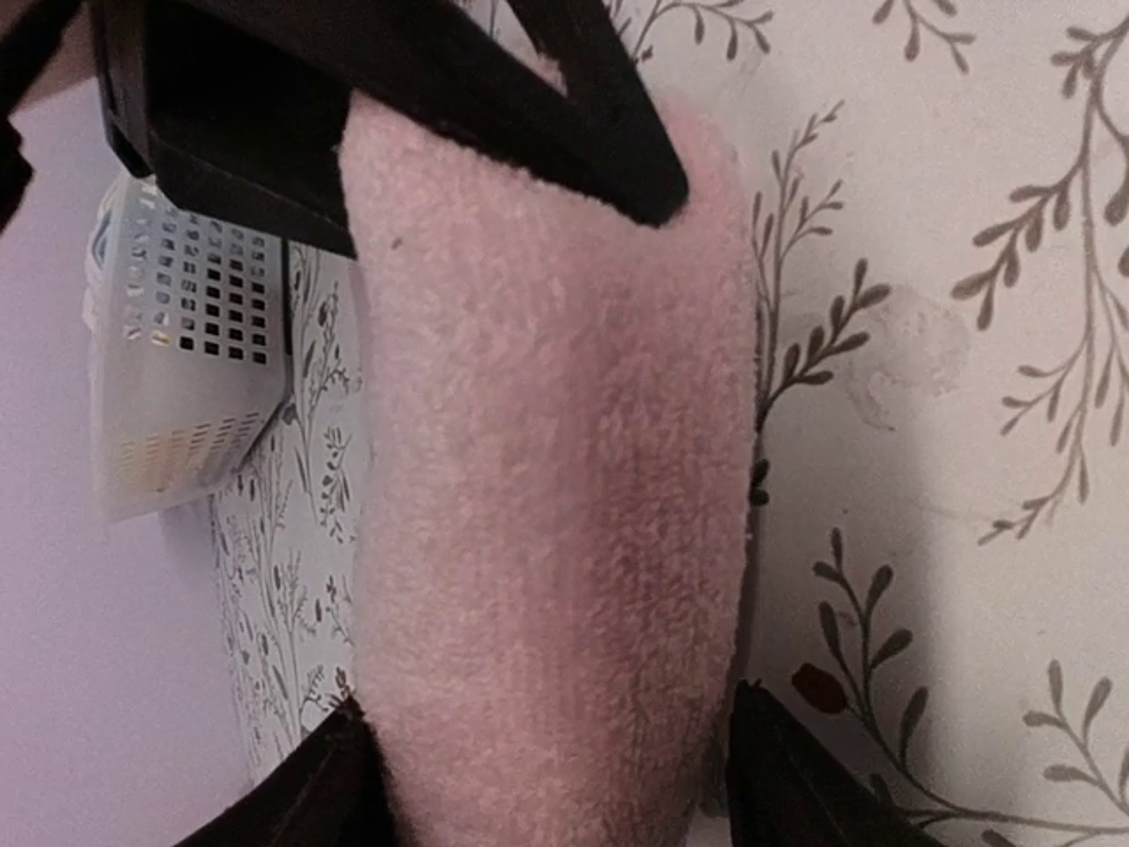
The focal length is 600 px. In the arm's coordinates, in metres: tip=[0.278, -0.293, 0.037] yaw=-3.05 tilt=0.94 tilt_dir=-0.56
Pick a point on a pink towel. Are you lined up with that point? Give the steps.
Pink towel: pixel (558, 357)
Spot straight below the gripper: (675, 672)
Error right in the picture ≈ 0.023 m, ignoring height (the point only appears left of the landing spot because of the viewpoint)
Error up in the picture ≈ 0.056 m
Picture right, in the arm's axes = (cos(yaw), sin(yaw)) = (cos(-3.05), sin(-3.05)) = (-0.996, -0.091)
Picture up, in the arm's axes = (-sin(yaw), cos(yaw)) = (0.091, -0.996)
Move = error right · picture right + error up · picture up = 0.023 · (-0.996, -0.091) + 0.056 · (0.091, -0.996) = (-0.018, -0.058) m
New position = tip + move = (0.278, -0.293) + (-0.018, -0.058) = (0.260, -0.351) m
Length of the move = √((-0.018)² + (-0.058)²) = 0.061 m
Lined up (within 0.02 m)? 0.061 ≥ 0.02, so no
